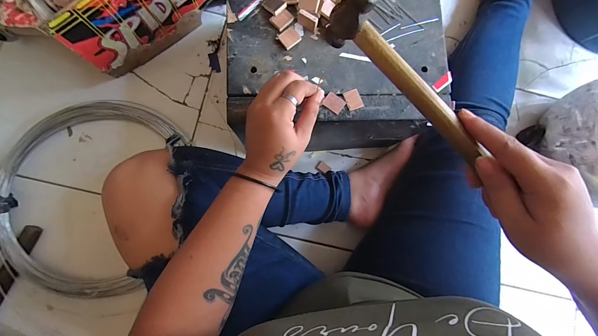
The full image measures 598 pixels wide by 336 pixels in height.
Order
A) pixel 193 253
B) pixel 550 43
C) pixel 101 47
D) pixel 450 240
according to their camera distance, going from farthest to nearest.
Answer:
1. pixel 550 43
2. pixel 101 47
3. pixel 450 240
4. pixel 193 253

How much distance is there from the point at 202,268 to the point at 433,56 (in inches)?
14.47

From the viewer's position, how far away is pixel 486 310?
8.17 inches

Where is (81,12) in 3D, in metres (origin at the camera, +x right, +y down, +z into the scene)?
(-0.302, -0.216, 0.381)

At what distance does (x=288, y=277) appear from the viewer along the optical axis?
0.376 meters

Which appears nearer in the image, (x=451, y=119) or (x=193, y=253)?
(x=451, y=119)

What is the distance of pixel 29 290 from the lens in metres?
0.467

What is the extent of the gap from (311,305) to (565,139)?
0.527 metres

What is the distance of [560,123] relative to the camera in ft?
1.611

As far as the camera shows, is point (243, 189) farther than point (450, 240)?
No

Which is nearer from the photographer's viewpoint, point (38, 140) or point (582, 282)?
point (582, 282)

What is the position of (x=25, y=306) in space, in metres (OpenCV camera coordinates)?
(-0.463, 0.234, 0.465)

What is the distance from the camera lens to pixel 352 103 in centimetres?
33.5

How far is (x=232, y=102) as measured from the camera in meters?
0.328

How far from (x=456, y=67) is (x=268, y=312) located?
514mm

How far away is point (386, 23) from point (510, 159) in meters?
0.241

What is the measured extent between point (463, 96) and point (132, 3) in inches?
21.99

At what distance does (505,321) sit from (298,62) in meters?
0.319

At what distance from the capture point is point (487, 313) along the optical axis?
205 millimetres

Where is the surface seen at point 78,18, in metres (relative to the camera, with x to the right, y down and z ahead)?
(-0.308, -0.208, 0.382)

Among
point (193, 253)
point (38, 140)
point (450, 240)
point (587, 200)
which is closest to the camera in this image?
point (587, 200)

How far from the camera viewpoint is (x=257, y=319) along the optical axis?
0.317 metres

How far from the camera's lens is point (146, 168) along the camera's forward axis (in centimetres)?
36.9
